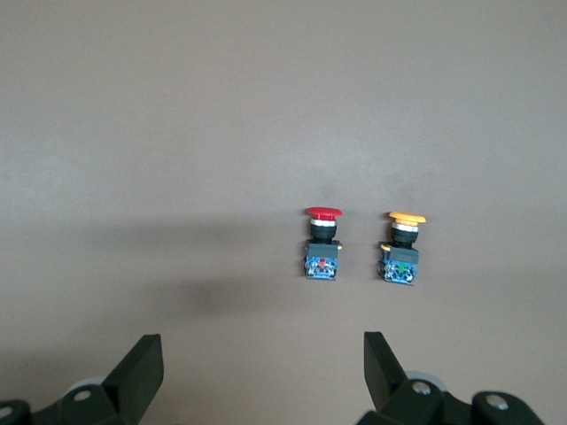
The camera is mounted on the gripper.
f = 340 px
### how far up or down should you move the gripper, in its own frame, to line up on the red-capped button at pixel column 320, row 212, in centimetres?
up by 3.7 cm

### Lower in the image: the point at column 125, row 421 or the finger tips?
the point at column 125, row 421

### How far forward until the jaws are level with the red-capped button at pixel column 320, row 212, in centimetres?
around 20.6 cm

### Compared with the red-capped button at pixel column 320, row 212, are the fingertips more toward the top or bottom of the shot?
bottom

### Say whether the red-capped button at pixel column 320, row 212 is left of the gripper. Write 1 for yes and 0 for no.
0

